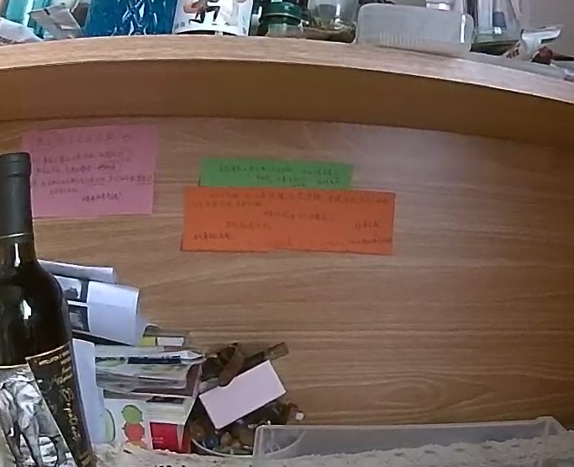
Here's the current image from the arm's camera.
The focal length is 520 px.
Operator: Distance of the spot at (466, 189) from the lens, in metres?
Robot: Roughly 0.507 m
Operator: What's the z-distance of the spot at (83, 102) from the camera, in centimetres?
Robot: Roughly 39.0 cm
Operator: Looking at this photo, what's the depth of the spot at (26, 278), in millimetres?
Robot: Roughly 311 mm
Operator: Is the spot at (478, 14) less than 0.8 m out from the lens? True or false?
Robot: True
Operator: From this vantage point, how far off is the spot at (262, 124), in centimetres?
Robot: Roughly 48.7 cm
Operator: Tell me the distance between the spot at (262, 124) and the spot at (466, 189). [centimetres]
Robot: Roughly 21.4 cm
